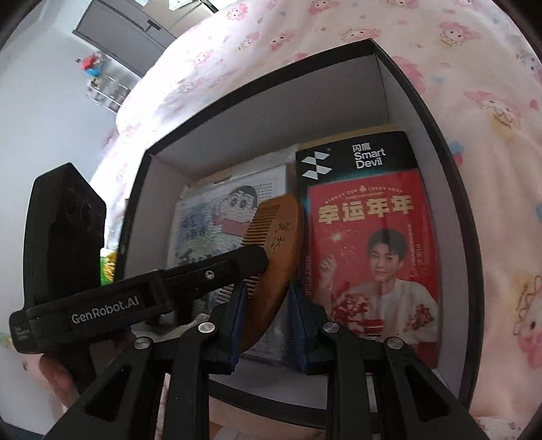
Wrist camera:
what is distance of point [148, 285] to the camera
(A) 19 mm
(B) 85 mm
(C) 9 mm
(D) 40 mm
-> (B) 85 mm
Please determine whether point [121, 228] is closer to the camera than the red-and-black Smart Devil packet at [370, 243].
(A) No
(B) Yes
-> (A) No
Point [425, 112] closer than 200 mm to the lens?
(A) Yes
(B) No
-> (A) Yes
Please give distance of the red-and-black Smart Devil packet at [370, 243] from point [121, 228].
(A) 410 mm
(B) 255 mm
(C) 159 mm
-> (B) 255 mm
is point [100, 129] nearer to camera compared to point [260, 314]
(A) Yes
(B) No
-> (B) No
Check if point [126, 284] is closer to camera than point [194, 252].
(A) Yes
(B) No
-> (A) Yes
